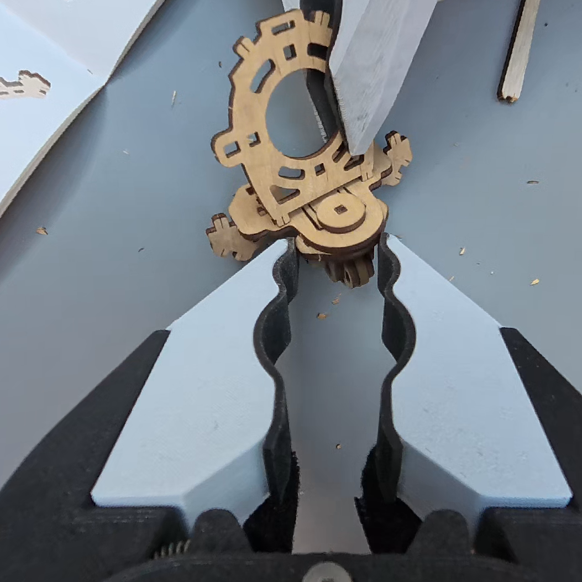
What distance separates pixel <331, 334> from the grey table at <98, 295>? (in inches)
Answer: 3.3 inches
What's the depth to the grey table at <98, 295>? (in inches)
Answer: 6.2 inches
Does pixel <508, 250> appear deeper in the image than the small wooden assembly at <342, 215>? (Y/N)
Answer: Y
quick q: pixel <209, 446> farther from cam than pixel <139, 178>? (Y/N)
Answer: N
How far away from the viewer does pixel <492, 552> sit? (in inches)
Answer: 2.4 inches
